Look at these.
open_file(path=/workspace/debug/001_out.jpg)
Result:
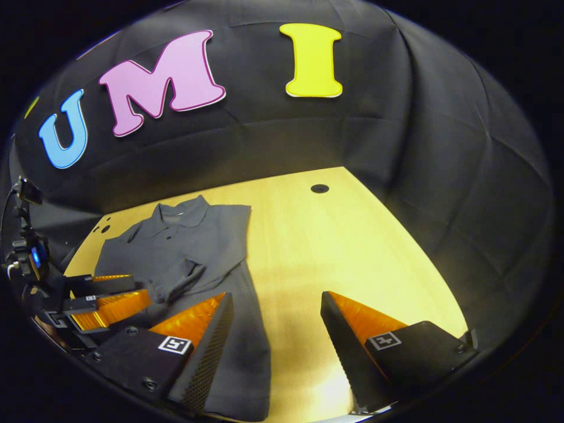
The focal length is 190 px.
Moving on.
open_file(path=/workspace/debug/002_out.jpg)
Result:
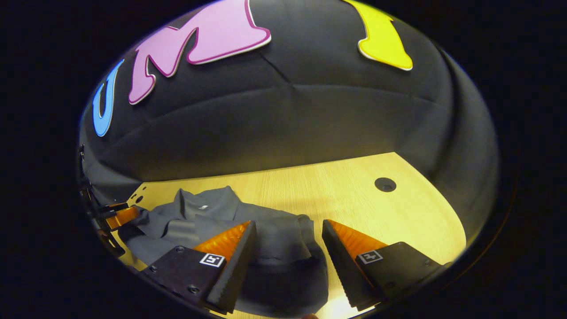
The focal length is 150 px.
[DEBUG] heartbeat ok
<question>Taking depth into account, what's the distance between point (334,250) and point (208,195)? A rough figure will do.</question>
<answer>325 millimetres</answer>
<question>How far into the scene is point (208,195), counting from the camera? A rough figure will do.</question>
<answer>318 millimetres</answer>
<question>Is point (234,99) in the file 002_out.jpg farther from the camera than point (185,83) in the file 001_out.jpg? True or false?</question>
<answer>false</answer>
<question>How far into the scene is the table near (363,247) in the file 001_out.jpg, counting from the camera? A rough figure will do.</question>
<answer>331 millimetres</answer>
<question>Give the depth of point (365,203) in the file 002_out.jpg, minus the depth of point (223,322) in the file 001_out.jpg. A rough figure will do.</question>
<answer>133 millimetres</answer>
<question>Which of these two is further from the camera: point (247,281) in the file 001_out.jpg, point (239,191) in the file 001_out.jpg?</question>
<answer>point (239,191) in the file 001_out.jpg</answer>
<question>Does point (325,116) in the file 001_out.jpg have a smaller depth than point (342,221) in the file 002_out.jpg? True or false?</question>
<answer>false</answer>
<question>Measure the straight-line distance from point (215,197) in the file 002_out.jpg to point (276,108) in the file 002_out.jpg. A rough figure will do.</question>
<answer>270 millimetres</answer>
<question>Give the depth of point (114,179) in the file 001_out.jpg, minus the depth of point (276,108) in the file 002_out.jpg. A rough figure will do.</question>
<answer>227 millimetres</answer>
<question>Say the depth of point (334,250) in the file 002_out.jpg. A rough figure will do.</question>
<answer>94 millimetres</answer>
